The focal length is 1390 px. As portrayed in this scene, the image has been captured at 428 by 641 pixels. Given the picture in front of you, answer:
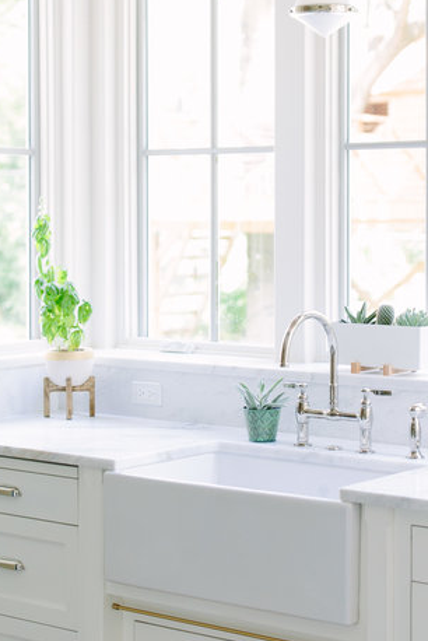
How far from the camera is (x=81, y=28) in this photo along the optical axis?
173 inches

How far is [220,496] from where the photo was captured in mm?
3140

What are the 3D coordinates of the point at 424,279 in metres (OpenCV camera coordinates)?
(0.57, -0.11, 3.72)

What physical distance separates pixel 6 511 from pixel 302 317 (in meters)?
0.92

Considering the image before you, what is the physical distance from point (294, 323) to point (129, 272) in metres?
1.12

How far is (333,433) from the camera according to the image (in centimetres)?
369

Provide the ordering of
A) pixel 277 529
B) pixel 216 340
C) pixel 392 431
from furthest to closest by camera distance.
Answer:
pixel 216 340, pixel 392 431, pixel 277 529

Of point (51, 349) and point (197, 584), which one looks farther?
point (51, 349)

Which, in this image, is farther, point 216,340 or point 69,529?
point 216,340

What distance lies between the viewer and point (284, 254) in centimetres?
396

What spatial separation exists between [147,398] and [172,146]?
0.80 metres

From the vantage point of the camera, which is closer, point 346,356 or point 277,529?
point 277,529

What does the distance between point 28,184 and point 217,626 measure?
5.59 feet

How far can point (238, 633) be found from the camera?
3183mm

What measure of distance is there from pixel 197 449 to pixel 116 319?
3.16 ft

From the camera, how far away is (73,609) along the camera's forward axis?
349cm

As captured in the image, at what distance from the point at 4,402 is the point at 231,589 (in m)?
1.28

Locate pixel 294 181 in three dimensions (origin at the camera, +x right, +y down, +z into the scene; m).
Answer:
(0.23, -0.40, 3.92)

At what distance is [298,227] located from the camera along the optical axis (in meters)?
3.93

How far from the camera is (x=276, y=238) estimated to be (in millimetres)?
3977

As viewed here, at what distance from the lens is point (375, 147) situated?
150 inches

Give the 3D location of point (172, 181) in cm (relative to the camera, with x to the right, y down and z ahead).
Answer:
(-13, -44, 436)

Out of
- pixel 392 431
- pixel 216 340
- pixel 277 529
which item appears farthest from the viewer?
pixel 216 340
